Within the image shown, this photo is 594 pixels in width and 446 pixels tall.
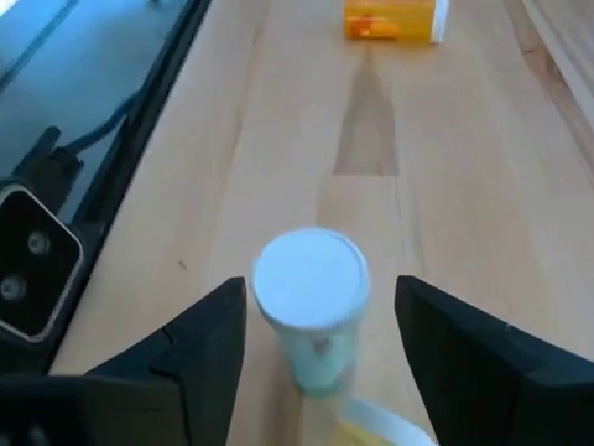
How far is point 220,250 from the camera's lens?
17.1cm

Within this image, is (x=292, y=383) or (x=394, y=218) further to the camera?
(x=394, y=218)

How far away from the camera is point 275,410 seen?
0.427ft

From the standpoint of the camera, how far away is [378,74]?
0.782ft

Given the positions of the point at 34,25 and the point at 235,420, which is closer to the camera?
the point at 235,420

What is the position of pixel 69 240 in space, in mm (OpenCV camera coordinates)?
(-88, 7, 154)

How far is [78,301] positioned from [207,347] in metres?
0.119

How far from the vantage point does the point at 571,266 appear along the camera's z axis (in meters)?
0.152

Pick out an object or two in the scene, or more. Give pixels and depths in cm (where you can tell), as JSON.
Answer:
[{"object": "yellow bottle", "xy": [383, 430]}, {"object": "upright green bottle", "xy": [311, 304], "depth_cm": 8.8}]

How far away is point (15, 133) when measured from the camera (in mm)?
1580

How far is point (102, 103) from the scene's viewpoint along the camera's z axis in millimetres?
240

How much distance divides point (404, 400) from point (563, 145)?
0.475 feet

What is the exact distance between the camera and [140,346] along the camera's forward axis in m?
0.067

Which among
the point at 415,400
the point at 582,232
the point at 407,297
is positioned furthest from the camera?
the point at 582,232

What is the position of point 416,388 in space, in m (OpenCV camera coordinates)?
(0.039, 0.054, 0.131)

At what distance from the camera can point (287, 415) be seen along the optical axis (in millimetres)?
129

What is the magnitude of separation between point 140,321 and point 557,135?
207 mm
